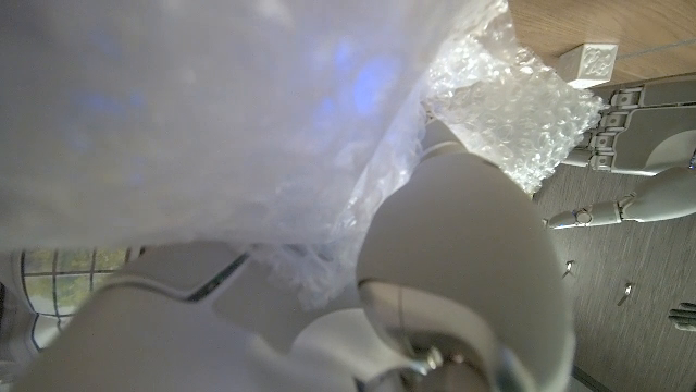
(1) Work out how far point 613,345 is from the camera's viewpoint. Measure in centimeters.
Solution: It's about 156.9 cm away.
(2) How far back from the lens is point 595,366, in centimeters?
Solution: The depth is 163.0 cm.
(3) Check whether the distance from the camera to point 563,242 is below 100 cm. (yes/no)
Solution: No
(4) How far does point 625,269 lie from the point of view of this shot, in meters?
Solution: Around 1.546 m.
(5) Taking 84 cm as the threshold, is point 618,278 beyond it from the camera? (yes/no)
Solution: Yes
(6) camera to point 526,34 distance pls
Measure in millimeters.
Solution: Somewhere near 376 mm.
